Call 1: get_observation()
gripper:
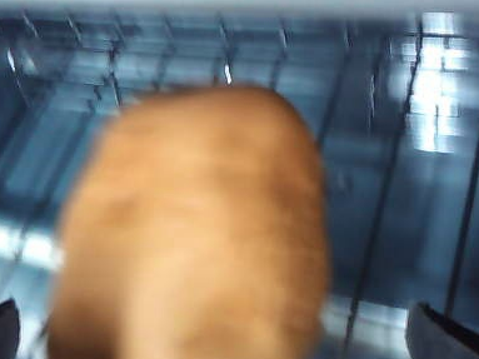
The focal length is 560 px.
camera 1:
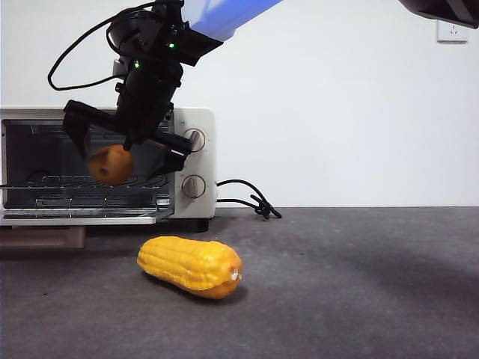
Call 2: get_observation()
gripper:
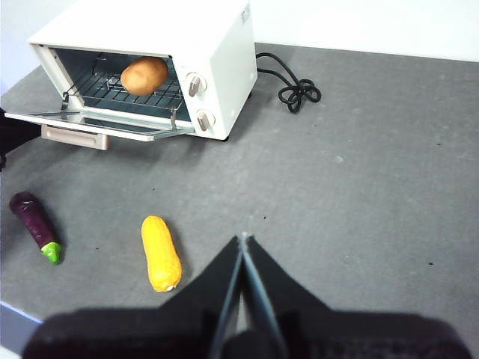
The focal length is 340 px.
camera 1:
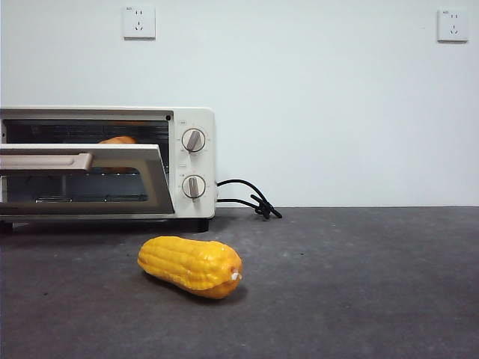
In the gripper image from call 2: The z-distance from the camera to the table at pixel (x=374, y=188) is 22.8 inches.
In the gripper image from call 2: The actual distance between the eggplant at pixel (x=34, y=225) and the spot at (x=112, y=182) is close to 5.8 inches.
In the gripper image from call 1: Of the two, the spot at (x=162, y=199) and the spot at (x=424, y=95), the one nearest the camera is the spot at (x=162, y=199).
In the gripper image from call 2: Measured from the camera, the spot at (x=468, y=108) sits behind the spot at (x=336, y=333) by 24.6 inches.
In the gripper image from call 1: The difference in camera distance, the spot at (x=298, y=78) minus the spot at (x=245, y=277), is 5.9 inches.
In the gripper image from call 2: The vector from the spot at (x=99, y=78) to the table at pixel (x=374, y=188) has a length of 24.2 inches.
